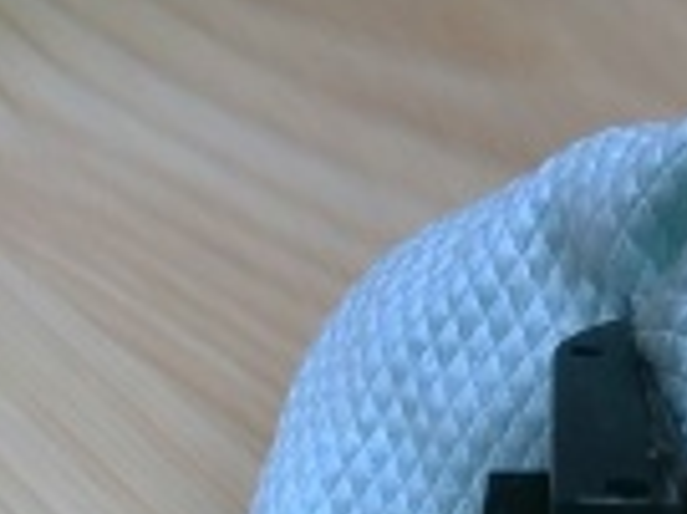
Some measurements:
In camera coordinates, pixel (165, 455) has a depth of 16.8 cm.
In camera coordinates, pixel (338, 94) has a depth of 19.3 cm.
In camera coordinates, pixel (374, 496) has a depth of 10.3 cm.
